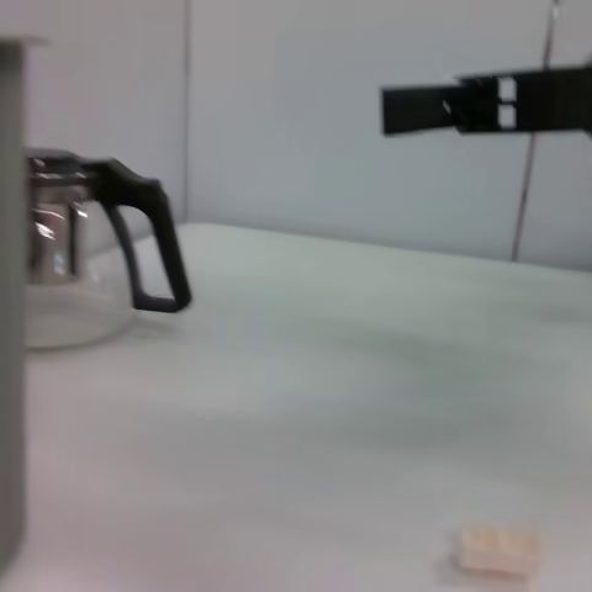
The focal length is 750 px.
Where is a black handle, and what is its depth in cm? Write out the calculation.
Location: (120, 185)
Edge pixels: (118, 160), (172, 313)
Size in pixels = √((172 - 118)² + (313 - 160)²) = 162 px
True size ≈ 10.7 cm
Depth = focal length × true size / size in pixels = 750 × 10.7 / 162 = 49.5 cm
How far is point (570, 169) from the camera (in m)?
0.776
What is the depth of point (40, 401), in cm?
42.4
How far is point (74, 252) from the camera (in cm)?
50.4
